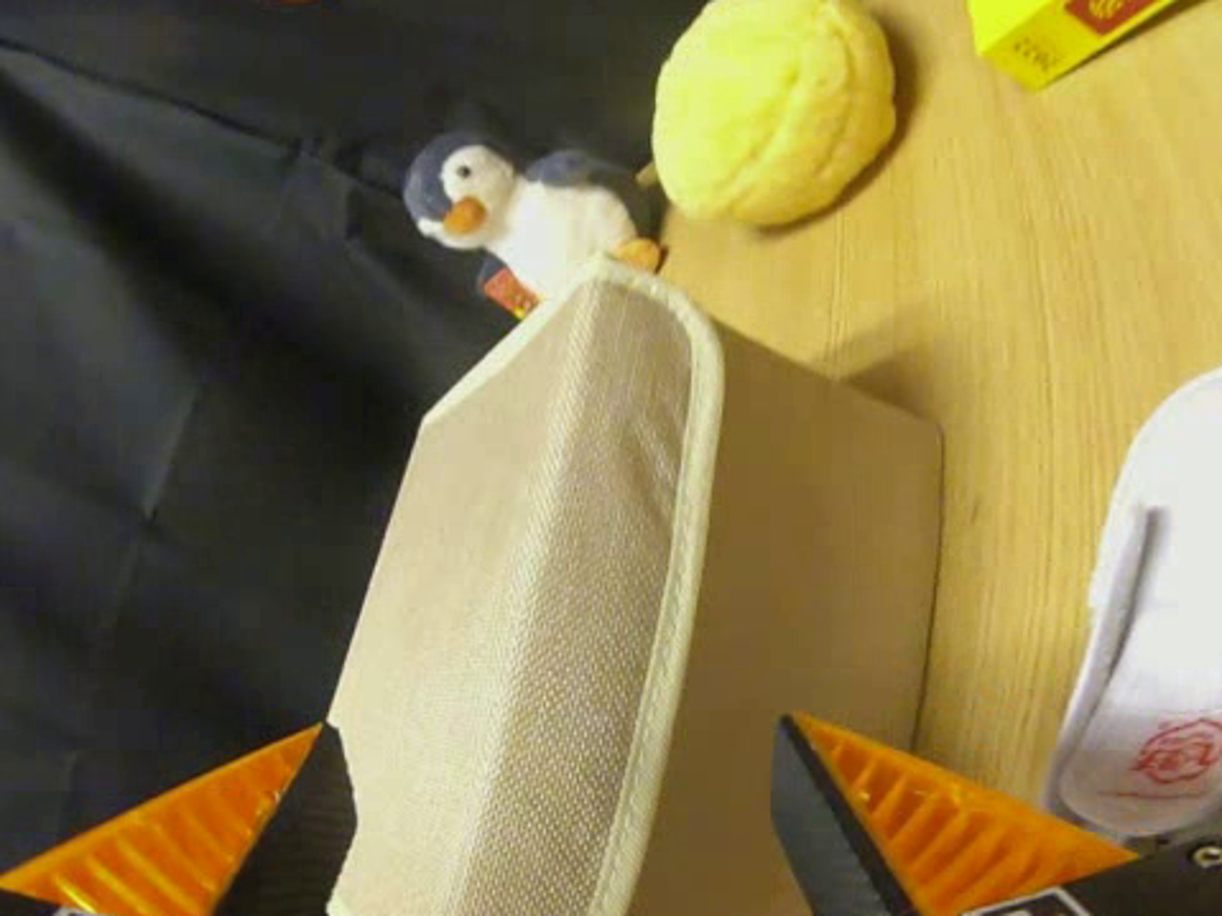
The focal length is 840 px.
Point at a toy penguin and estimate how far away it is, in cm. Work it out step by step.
Pixel: (554, 213)
Edge pixels: (413, 209), (662, 250)
Size in pixels = √((662 - 413)² + (250 - 209)²) = 252 px
Actual size ≈ 19.6 cm
Distance = focal length × actual size / size in pixels = 840 × 19.6 / 252 = 65.3 cm
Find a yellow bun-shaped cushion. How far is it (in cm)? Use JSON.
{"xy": [769, 103], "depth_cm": 38.8}
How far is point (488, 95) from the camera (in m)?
0.878
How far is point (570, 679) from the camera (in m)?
0.198
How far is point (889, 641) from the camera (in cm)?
25.1
